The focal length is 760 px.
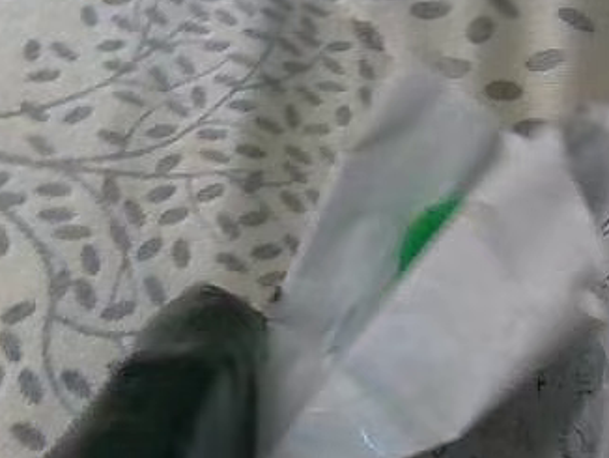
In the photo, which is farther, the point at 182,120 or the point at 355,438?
the point at 182,120

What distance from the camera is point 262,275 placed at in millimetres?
108

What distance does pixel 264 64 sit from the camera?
130 mm

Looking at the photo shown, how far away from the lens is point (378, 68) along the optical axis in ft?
0.436

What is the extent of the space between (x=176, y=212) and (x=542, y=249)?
0.055 m

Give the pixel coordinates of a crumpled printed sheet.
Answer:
(566, 359)

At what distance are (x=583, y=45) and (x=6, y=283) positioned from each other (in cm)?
11.0

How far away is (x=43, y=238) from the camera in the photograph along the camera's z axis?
10.7 centimetres

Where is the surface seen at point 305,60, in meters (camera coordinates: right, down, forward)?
(0.000, -0.028, 0.132)

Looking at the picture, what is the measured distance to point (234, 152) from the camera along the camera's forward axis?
0.119 meters

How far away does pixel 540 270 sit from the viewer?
0.077m

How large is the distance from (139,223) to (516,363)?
0.197 feet

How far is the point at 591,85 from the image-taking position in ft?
0.454

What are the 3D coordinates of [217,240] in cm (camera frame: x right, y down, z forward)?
(-1.2, 0.2, 11.0)

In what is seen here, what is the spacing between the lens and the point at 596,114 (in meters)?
0.125

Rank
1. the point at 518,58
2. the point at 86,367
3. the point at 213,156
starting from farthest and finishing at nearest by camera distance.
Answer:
1. the point at 518,58
2. the point at 213,156
3. the point at 86,367

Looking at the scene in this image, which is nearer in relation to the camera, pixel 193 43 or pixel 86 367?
pixel 86 367
